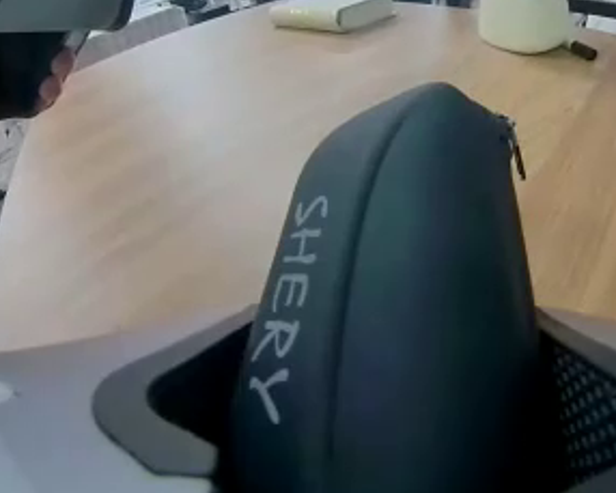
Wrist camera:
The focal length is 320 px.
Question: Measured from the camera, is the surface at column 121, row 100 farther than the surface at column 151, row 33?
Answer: no

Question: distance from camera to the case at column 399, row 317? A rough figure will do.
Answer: ~0.07m

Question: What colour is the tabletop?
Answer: Light wood brown

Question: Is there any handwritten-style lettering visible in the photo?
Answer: Yes, there is lettering that reads "SHERY".

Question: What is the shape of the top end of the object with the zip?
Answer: It is rounded, narrowing towards the top.

